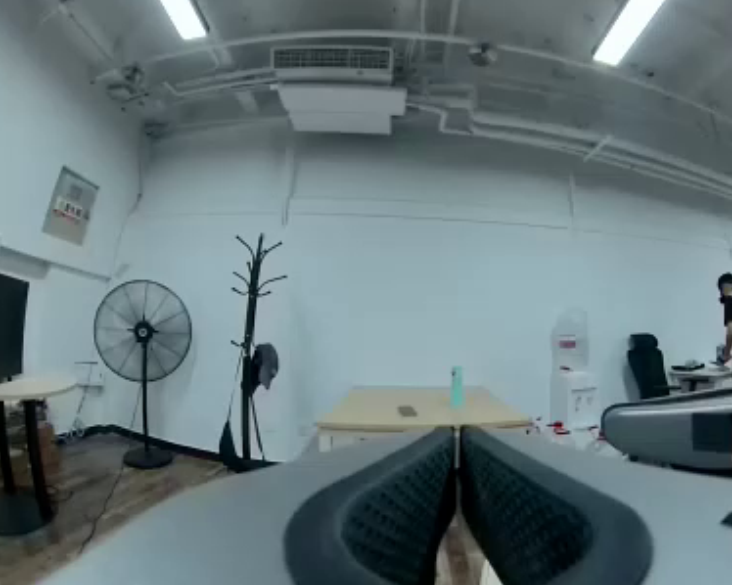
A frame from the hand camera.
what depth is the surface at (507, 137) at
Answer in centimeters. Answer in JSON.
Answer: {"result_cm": 224}
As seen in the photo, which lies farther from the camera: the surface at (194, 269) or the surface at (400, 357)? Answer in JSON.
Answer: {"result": "surface at (194, 269)"}
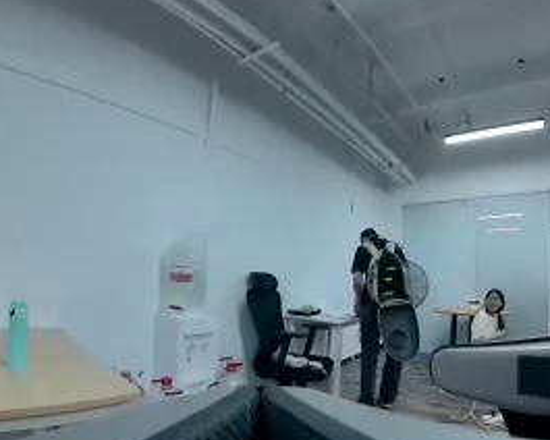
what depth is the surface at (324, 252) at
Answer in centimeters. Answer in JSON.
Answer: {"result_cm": 412}
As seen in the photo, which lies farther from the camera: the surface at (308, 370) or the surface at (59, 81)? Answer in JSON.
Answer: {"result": "surface at (308, 370)"}
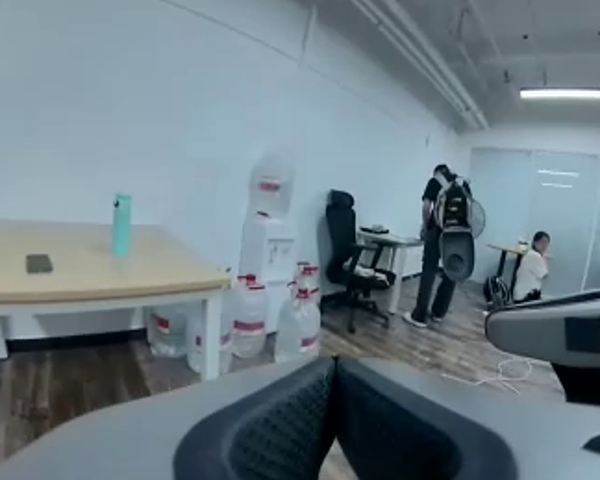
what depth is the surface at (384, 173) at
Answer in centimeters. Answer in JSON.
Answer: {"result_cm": 355}
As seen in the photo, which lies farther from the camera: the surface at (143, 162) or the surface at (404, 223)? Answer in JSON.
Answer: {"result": "surface at (404, 223)"}
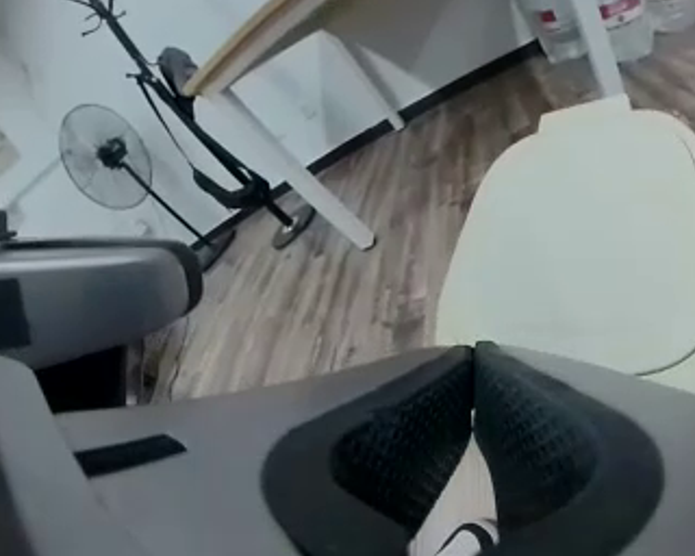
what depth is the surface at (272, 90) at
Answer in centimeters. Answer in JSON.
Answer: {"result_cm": 195}
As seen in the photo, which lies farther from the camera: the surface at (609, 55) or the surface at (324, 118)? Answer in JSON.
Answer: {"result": "surface at (324, 118)"}
